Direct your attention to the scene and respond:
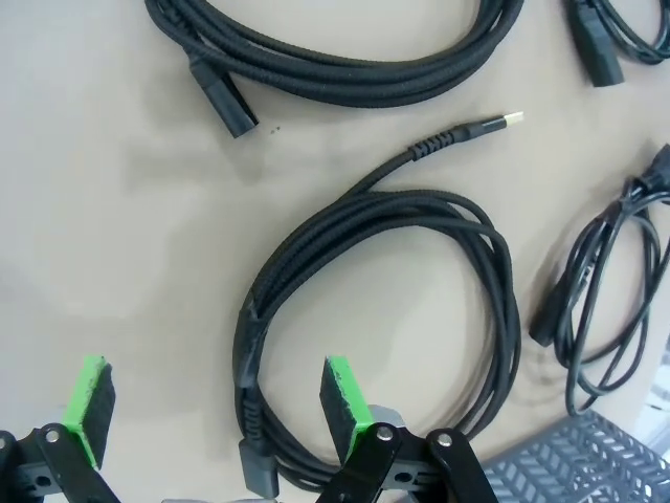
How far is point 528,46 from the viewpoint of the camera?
124 mm

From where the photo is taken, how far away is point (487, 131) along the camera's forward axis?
0.435 feet

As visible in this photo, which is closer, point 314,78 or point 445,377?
point 314,78

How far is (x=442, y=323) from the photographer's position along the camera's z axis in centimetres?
16.0

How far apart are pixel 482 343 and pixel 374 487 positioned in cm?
10.2

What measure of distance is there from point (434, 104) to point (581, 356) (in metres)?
0.13

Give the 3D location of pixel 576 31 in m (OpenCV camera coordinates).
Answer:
(0.105, -0.099, 0.116)

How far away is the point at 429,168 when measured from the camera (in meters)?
0.14

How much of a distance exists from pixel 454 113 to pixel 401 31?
39 millimetres

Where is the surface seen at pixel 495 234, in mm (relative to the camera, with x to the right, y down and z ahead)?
(64, -11, 138)

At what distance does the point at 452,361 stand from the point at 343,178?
0.308ft

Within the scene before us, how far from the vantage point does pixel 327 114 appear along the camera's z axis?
0.14m

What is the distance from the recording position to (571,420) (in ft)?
0.53

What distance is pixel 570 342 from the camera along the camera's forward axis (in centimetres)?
14.6

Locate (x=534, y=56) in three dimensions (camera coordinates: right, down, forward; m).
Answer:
(0.084, -0.085, 0.124)

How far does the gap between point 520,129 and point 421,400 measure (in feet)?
0.42

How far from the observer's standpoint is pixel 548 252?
144 millimetres

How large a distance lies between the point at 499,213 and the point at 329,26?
0.10m

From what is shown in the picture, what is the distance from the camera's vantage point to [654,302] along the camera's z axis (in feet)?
0.45
